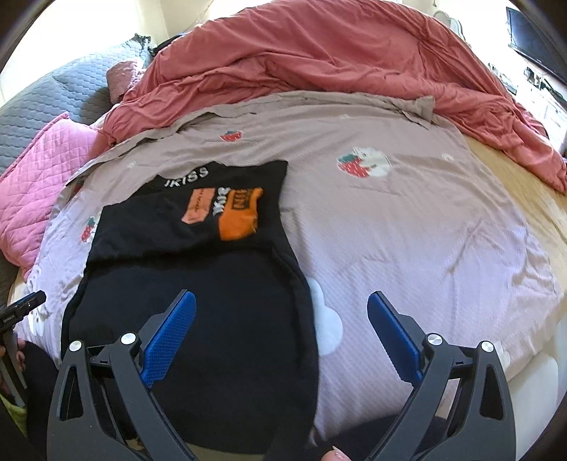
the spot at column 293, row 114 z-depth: 479 millimeters
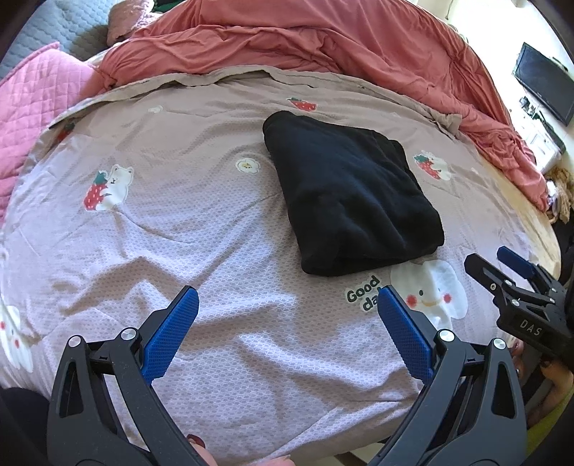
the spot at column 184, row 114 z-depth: 346 millimeters
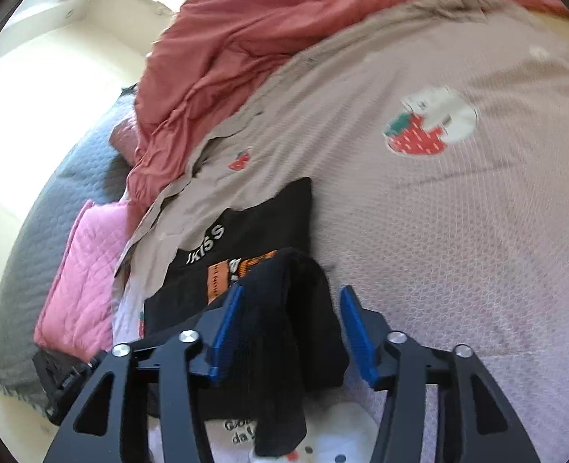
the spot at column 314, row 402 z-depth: 140 millimeters
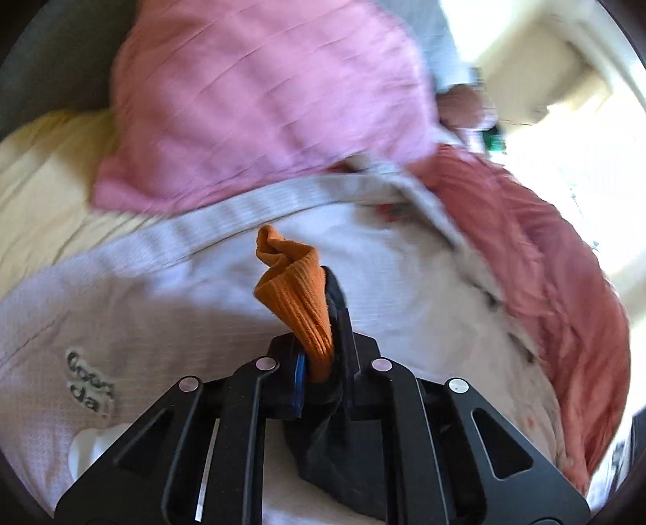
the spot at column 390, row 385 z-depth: 64 millimeters
